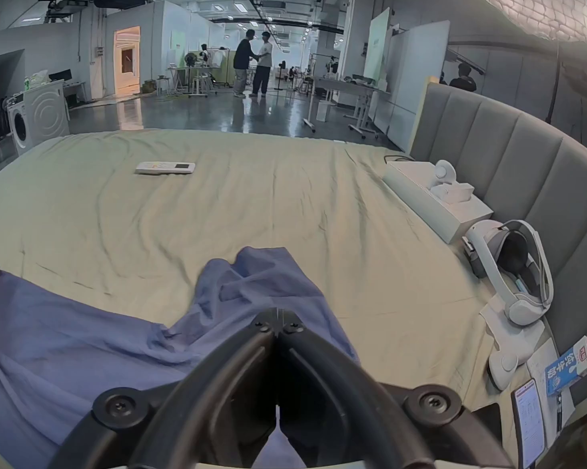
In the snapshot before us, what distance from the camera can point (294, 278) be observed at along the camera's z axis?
1.019ft

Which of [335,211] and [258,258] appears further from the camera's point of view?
[335,211]

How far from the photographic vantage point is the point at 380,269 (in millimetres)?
362

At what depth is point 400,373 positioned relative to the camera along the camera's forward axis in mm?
230

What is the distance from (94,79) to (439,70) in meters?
8.239

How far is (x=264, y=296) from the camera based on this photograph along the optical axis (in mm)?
281

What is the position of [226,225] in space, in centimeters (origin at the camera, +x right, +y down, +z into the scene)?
(-11.7, -1.5, 39.0)

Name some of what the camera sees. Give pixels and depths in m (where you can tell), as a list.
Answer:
- white box (431, 199): 0.476 m
- carton (570, 364)
- headset (514, 273)
- shirt (79, 344)
- grey headboard (514, 166)
- phone (527, 424)

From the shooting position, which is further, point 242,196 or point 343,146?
point 343,146

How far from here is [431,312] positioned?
0.995 ft

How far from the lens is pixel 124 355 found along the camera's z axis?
0.186 metres

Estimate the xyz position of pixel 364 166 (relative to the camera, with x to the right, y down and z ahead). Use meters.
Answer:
(0.236, -0.217, 0.703)

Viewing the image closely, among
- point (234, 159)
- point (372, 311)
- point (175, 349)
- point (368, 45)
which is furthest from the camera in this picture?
point (368, 45)

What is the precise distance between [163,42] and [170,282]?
287.52 inches

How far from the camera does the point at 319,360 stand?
0.068 metres

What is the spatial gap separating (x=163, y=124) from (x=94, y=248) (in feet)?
10.606

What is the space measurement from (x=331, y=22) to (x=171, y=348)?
25.320 ft

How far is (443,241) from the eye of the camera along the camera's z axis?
44.6 centimetres
